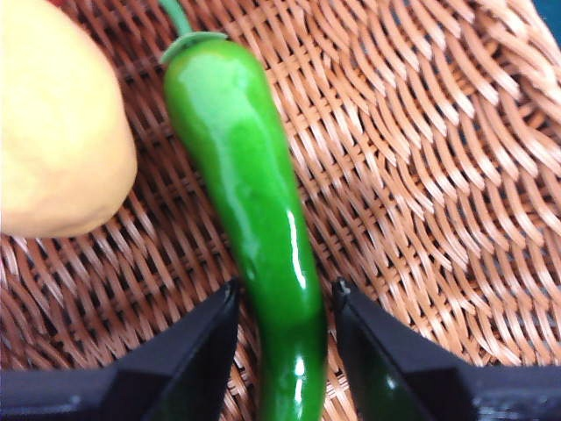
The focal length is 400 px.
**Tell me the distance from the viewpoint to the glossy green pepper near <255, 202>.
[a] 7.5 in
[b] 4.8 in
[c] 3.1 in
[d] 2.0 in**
b

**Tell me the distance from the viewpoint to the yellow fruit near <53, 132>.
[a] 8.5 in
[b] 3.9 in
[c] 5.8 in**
b

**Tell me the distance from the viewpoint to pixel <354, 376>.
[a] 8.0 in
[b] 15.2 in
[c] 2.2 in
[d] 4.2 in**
d

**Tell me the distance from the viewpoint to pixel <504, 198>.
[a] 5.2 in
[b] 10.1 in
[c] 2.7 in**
a

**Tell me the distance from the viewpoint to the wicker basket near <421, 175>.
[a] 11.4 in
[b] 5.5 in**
b

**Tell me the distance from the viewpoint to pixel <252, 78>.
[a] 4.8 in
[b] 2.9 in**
a

